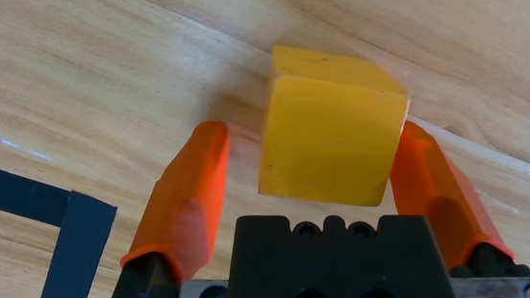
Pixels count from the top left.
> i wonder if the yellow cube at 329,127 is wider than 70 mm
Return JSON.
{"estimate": false}
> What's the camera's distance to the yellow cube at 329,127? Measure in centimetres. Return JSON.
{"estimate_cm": 10.9}
